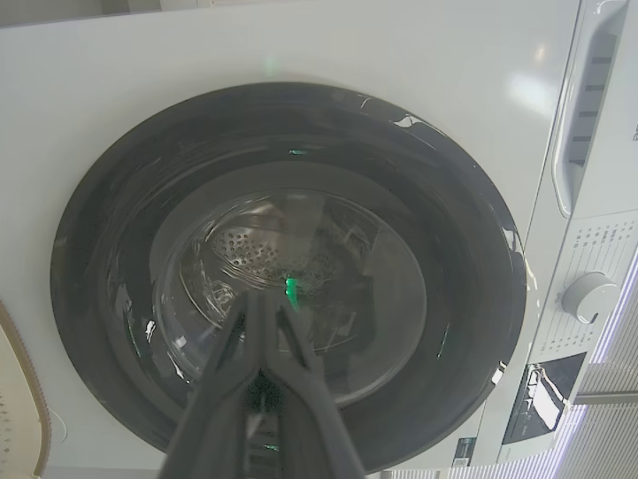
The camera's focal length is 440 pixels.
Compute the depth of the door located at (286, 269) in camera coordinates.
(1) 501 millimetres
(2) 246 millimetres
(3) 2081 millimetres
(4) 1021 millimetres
1
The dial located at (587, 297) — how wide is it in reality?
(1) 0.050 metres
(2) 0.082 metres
1
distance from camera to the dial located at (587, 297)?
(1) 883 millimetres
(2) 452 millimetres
2
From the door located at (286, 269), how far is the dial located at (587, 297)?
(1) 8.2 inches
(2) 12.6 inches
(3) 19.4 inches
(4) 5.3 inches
2
